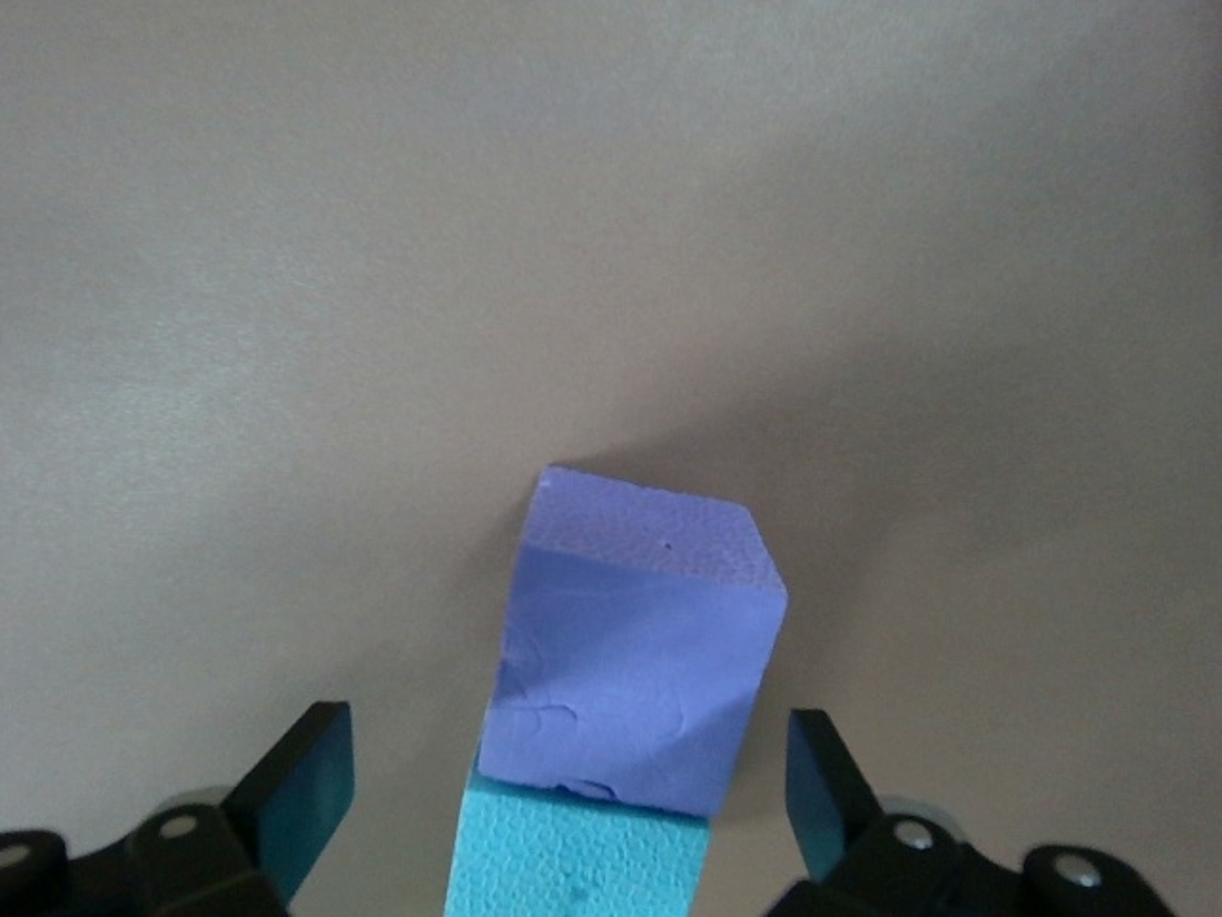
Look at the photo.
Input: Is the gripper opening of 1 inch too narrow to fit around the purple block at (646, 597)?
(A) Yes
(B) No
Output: (A) Yes
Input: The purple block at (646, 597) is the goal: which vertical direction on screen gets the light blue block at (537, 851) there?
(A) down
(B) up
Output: (B) up
